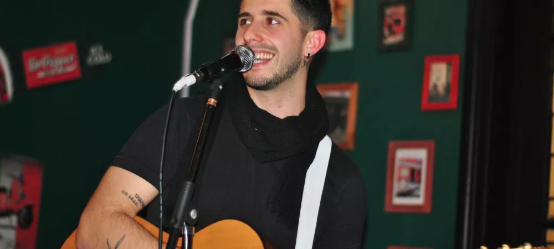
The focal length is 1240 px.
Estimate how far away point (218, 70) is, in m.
2.892
